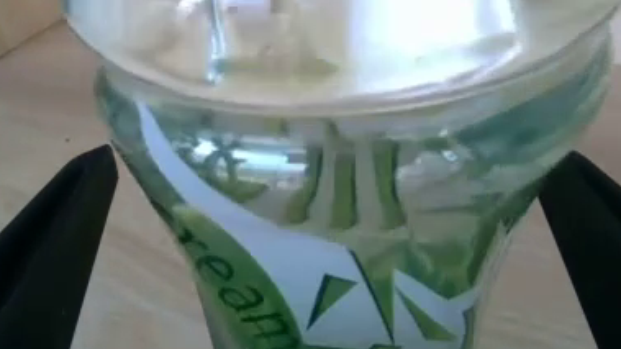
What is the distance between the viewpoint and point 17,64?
1.347ft

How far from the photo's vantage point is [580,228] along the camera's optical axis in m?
0.10

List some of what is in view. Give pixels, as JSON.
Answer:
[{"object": "green label", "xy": [274, 295]}]

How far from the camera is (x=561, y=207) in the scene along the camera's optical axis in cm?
11.2

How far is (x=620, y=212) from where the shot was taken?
0.10 meters

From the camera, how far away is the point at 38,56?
41.6 cm

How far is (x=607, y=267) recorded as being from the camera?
0.314 ft

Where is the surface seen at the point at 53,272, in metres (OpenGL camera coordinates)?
(-0.042, -0.016, -0.085)

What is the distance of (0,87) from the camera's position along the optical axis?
38.2 cm

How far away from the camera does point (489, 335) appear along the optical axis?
19.1 centimetres

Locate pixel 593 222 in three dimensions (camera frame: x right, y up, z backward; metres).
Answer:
(0.052, -0.009, -0.100)

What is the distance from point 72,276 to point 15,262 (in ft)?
0.04

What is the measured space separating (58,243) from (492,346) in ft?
0.50
